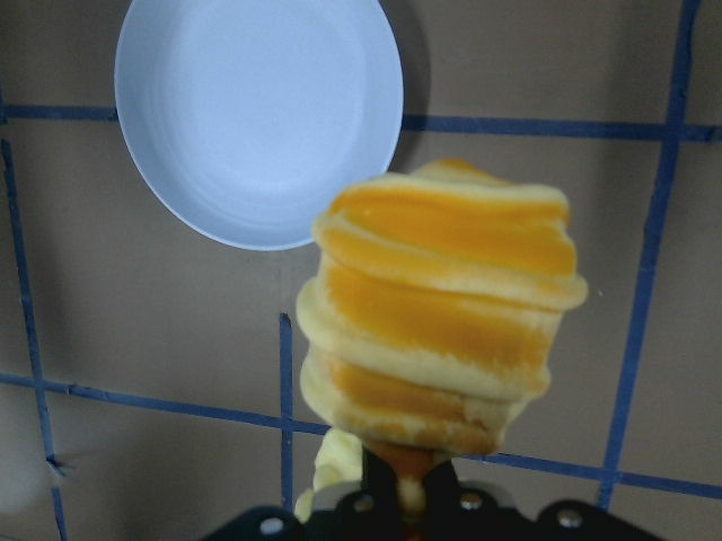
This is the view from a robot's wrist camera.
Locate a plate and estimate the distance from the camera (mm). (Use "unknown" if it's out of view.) 260,114, 346 mm
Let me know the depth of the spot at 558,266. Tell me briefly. Looks like 111 mm.
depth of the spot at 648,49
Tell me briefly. Estimated at 289 mm.
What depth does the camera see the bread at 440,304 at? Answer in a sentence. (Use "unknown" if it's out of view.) I'd say 108 mm.
